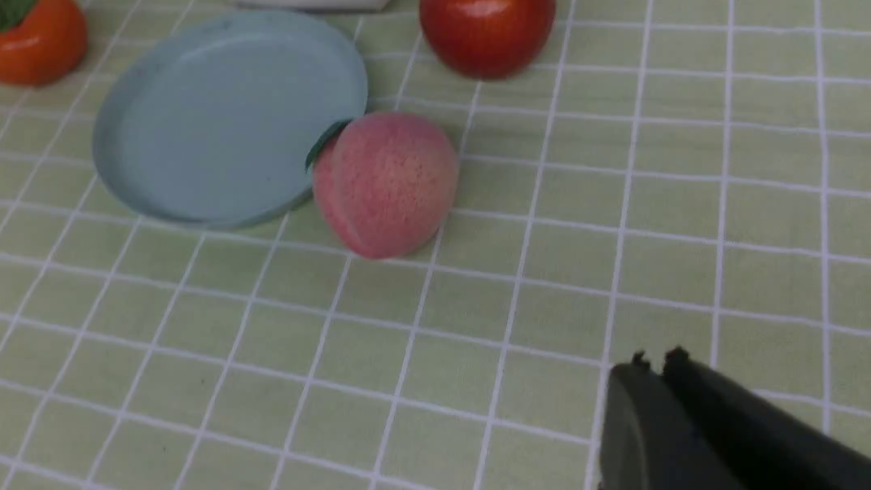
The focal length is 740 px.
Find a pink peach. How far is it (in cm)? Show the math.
Location: (387, 159)
Endpoints: (322, 215), (454, 150)
Size in pixels = √((454 − 322)² + (215 − 150)²) = 147 px
True size ≈ 7.7 cm
Distance from the camera = focal length × true size / size in pixels = 740 × 7.7 / 147 = 38.8 cm
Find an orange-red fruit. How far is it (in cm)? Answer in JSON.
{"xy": [22, 40], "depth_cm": 51.3}
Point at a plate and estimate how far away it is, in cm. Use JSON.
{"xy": [217, 113], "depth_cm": 49.9}
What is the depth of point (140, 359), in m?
0.42
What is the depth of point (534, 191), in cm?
42.1
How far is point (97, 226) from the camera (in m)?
0.47
